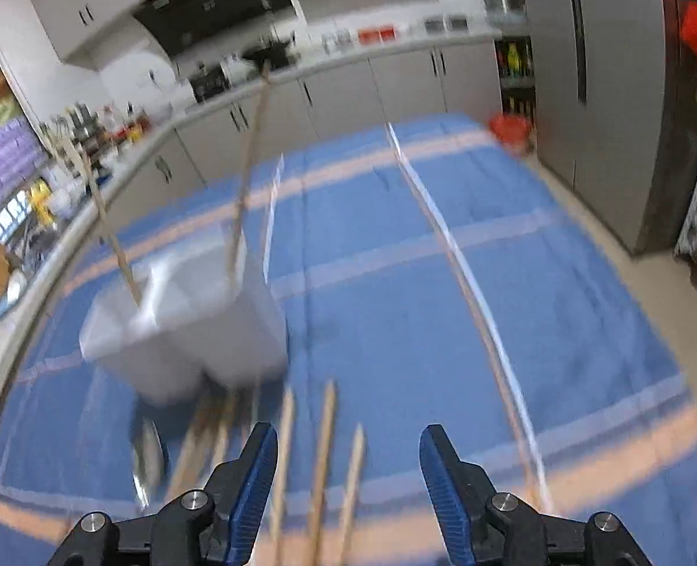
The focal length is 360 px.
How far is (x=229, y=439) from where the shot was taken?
0.777 feet

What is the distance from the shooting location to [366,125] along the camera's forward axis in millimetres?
2031

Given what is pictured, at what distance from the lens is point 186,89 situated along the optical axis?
2.13 metres

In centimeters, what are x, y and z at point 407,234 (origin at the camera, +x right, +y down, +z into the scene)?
(5.7, -4.8, 34.6)

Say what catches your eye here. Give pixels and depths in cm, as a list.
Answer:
- loose chopsticks (319,495): 18.8 cm

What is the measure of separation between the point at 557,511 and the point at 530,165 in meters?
2.07

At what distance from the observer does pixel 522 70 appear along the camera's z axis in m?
1.81

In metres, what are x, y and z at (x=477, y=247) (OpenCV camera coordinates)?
(0.116, -0.035, 0.308)

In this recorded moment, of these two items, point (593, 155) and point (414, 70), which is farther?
point (414, 70)

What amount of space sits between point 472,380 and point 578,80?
63.37 inches

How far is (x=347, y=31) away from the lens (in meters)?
2.01

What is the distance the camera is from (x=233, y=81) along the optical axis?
2038 mm

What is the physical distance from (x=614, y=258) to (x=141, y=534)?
1.64 metres

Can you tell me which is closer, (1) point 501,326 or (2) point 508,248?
(1) point 501,326

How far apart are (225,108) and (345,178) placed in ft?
5.85

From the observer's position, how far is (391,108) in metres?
1.97

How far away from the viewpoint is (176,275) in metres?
0.25
